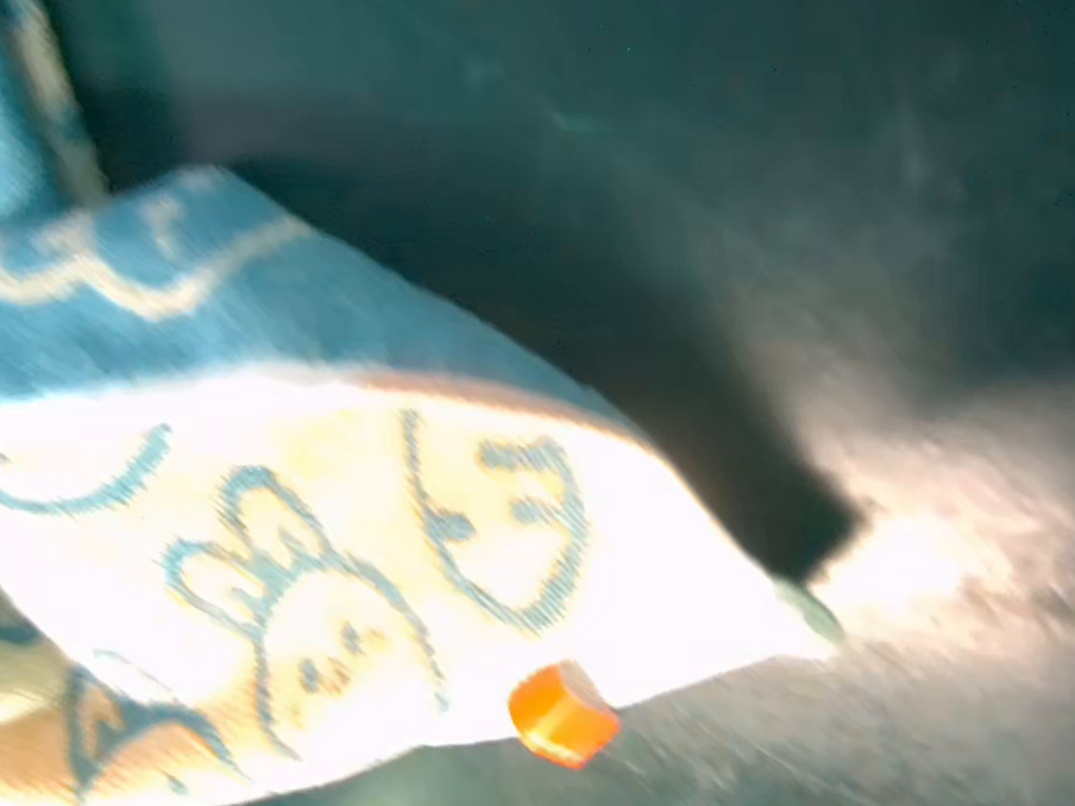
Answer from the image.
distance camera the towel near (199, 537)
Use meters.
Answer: around 0.163 meters
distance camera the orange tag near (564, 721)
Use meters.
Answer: around 0.155 meters
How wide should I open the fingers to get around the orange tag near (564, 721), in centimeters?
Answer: around 1.7 centimeters
